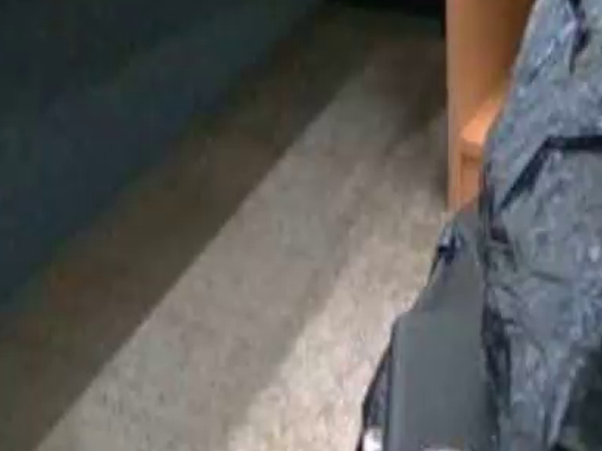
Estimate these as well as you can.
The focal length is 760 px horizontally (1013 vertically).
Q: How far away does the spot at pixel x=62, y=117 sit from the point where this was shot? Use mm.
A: The spot at pixel x=62, y=117 sits about 499 millimeters away.
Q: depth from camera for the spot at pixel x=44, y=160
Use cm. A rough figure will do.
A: It's roughly 49 centimeters from the lens.
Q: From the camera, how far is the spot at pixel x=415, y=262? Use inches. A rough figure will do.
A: Somewhere near 31 inches.
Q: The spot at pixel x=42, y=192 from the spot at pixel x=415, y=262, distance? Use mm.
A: Close to 395 millimeters.
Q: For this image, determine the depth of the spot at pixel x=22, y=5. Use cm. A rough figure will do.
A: Approximately 45 centimeters.
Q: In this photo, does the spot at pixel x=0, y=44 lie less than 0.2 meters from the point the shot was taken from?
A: No.
